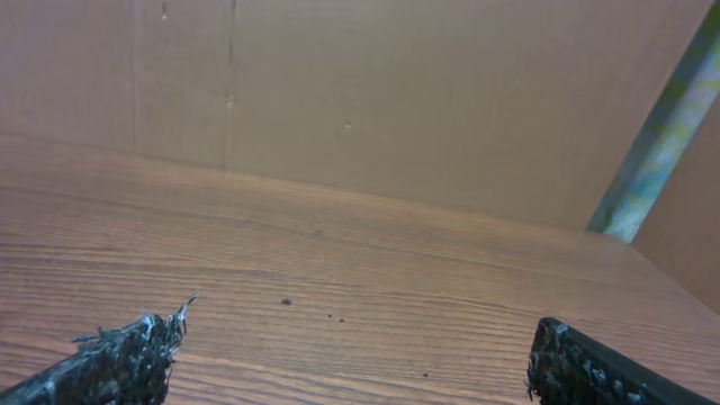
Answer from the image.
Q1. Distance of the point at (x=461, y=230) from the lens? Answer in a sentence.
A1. The distance from the camera to the point at (x=461, y=230) is 58.4 cm.

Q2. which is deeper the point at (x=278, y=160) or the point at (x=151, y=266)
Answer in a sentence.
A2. Between the point at (x=278, y=160) and the point at (x=151, y=266), the one lying at greater depth is the point at (x=278, y=160).

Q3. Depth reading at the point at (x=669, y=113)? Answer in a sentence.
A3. Along the camera's viewing axis, the point at (x=669, y=113) is 59.7 cm out.

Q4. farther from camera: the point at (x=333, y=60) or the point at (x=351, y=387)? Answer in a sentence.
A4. Between the point at (x=351, y=387) and the point at (x=333, y=60), the one that lies farther from the camera is the point at (x=333, y=60).

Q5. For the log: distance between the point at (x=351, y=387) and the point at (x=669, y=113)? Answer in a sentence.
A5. Measured point to point, the point at (x=351, y=387) and the point at (x=669, y=113) are 67.1 cm apart.

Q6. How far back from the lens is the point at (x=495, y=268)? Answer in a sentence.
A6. Measured from the camera, the point at (x=495, y=268) is 49.6 cm away.

